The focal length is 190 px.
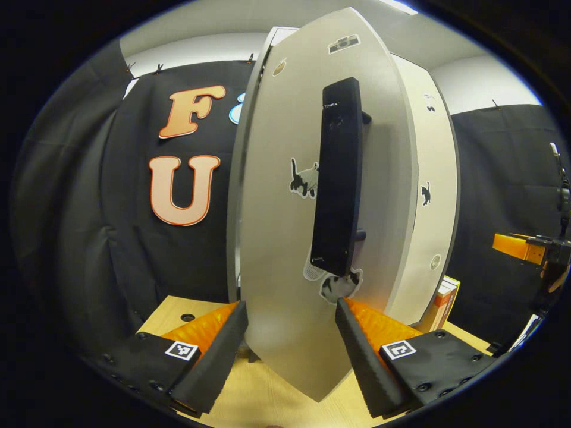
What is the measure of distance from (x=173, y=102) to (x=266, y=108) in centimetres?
74.3

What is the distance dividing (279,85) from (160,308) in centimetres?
92.5

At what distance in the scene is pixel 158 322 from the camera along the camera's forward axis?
1.573 ft

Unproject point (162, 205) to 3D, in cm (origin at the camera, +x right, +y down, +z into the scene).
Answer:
(-52.7, -4.1, 68.9)

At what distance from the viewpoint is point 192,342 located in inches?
2.88

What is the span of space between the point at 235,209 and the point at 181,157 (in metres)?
0.561

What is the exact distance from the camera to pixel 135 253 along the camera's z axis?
69.9 centimetres

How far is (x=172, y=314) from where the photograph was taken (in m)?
0.571

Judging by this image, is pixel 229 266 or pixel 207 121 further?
pixel 207 121

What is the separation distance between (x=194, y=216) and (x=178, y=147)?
339 mm

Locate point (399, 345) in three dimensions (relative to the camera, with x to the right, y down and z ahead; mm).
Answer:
(55, 73, 58)

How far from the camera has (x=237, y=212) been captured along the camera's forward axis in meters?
0.309

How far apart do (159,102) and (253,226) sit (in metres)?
0.917

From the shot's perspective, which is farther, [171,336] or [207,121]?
[207,121]

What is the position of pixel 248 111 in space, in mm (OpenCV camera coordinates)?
(-67, -206, 288)

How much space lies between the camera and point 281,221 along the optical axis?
0.733 ft

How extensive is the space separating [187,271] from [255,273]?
0.666 m

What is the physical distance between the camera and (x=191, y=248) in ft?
2.437

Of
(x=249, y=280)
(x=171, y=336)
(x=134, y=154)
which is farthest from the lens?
(x=134, y=154)

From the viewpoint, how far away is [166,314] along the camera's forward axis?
1.840ft

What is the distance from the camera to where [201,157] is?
2.228 ft

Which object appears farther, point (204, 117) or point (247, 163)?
point (204, 117)

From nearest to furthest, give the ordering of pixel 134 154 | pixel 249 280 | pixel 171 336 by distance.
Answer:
pixel 171 336 < pixel 249 280 < pixel 134 154
